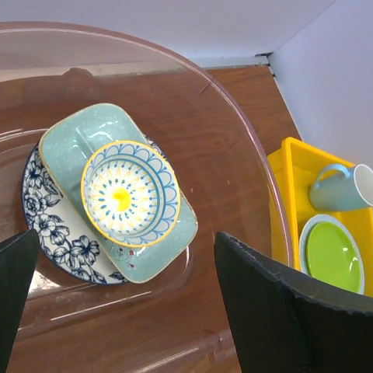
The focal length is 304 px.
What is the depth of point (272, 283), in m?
0.09
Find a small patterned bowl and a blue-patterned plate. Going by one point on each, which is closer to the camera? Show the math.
Small patterned bowl: pixel (129, 193), depth ~ 38.4 cm
Blue-patterned plate: pixel (55, 232), depth ~ 34.9 cm
Comparison: 34.9 < 38.4
Answer: blue-patterned plate
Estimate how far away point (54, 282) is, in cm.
37.7
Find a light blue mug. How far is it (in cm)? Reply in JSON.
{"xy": [347, 186], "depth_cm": 55.7}
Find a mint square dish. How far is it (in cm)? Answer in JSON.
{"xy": [67, 138], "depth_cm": 36.7}
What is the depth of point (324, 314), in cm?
6.1
